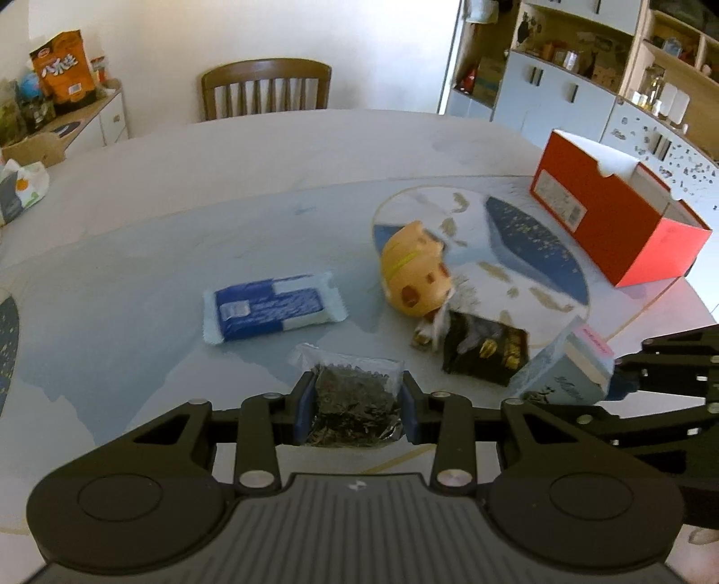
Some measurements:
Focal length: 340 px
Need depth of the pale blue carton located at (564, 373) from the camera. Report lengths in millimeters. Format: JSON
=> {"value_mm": 127}
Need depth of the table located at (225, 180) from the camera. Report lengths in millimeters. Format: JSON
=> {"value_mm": 369}
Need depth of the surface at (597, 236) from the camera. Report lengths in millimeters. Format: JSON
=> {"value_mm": 338}
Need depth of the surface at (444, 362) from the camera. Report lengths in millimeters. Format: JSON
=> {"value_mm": 217}
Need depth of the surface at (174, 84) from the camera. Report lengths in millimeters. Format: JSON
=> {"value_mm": 857}
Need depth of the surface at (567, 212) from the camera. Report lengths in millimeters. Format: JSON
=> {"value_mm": 382}
